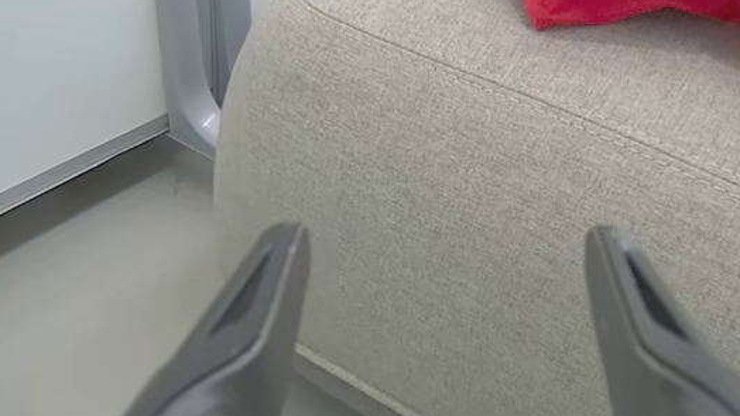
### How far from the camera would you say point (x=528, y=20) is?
13.2 in

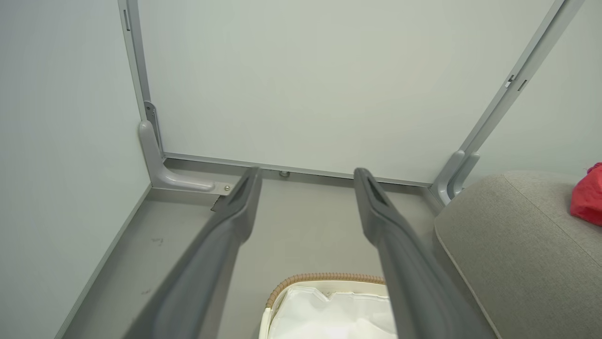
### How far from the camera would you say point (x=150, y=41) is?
20.0 in

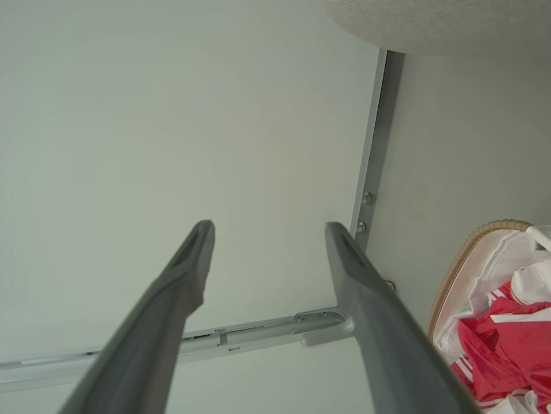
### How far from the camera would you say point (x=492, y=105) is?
18.8 in

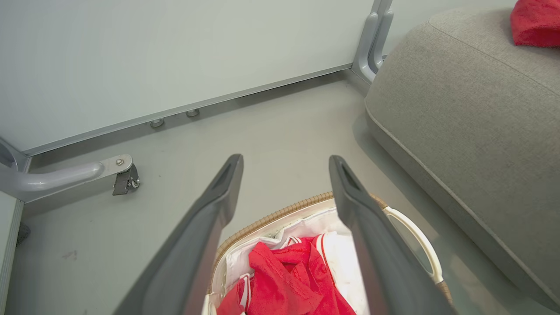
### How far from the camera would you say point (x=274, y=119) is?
26.1 in

